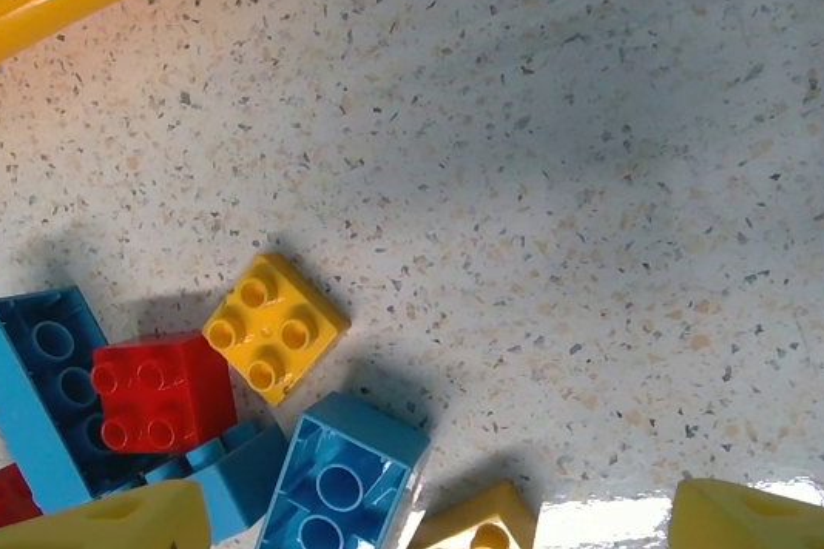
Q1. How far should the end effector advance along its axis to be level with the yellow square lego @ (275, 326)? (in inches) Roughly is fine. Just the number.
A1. 3

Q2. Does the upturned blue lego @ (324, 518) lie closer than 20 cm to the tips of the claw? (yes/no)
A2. Yes.

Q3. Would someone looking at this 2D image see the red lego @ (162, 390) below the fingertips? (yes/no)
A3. No.

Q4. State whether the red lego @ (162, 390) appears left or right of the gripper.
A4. left

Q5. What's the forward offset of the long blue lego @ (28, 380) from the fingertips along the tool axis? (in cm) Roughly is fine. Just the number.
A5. 7

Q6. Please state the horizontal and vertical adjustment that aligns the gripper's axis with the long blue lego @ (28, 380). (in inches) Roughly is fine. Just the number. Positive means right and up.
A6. -4, -1

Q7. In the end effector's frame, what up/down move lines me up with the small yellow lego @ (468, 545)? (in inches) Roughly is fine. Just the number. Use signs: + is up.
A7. -2

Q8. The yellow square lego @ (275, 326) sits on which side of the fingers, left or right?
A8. left

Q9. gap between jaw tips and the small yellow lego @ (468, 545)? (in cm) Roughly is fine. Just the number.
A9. 7

